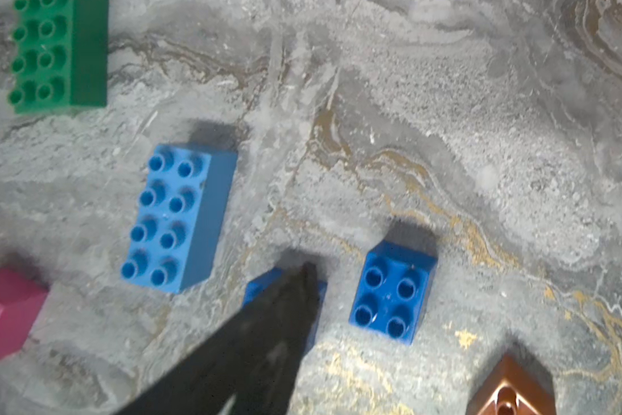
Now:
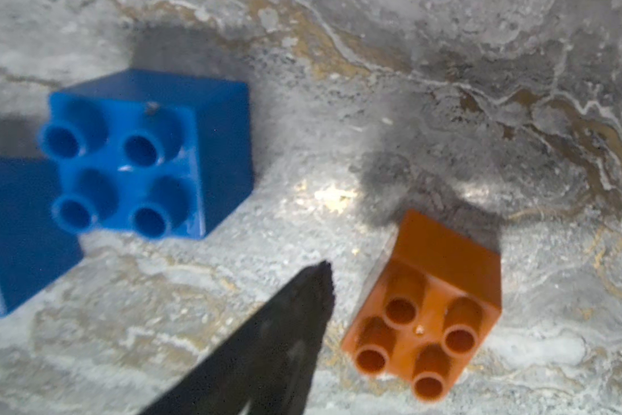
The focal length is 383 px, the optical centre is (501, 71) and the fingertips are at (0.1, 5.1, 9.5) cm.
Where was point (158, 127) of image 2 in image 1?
[413, 278]
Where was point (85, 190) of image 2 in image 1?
[369, 305]
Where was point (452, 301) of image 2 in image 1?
out of view
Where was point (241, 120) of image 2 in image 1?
[431, 280]
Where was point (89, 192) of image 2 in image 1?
[370, 306]
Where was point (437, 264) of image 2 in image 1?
[523, 391]
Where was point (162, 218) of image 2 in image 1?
[402, 328]
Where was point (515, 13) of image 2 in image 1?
[579, 247]
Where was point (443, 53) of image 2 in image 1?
[540, 262]
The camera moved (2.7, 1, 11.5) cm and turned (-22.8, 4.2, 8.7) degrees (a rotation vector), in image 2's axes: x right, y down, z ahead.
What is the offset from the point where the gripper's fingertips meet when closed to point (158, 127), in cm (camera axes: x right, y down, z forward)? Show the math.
Match in image 1: (413, 278)
Lens distortion: small
Corrected for the turn = (413, 278) rotated by (22.8, -4.2, -8.7) degrees = (414, 122)
Parallax in x = 414 - 158 = 256 px
Pixels from centre = 414 - 501 = -87 px
Depth = (focal length × move right - pixels from centre × move ahead) / parallax = (383 × 2.7 - (-87) × 11.5) / 256 = (1034.1 - (-1000.5)) / 256 = 2034.6 / 256 = 7.9 cm
Right of the camera = (x - centre x) × depth / focal length = (158 - 501) × 7.9 / 383 = -7.1 cm
Down from the camera = (y - centre y) × depth / focal length = (127 - 71) × 7.9 / 383 = 1.2 cm
From the fingertips = (right, down, depth) - fingertips = (-7.1, 1.2, 7.9) - (0.1, 5.1, 9.5) = (-7.2, -3.9, -1.6) cm
Between the fingers? no
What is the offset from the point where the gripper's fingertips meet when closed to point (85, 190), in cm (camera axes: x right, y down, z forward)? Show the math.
Match in image 1: (369, 305)
Lens distortion: small
Corrected for the turn = (369, 305) rotated by (22.8, -4.2, -8.7) degrees = (381, 149)
Parallax in x = 381 - 85 = 296 px
Pixels from centre = 381 - 501 = -120 px
Depth = (focal length × move right - pixels from centre × move ahead) / parallax = (383 × 2.7 - (-120) × 11.5) / 296 = (1034.1 - (-1380)) / 296 = 2414.1 / 296 = 8.2 cm
Right of the camera = (x - centre x) × depth / focal length = (85 - 501) × 8.2 / 383 = -8.9 cm
Down from the camera = (y - centre y) × depth / focal length = (190 - 71) × 8.2 / 383 = 2.5 cm
From the fingertips = (right, down, depth) - fingertips = (-8.9, 2.5, 8.2) - (0.1, 5.1, 9.5) = (-9.0, -2.6, -1.3) cm
Between the fingers? no
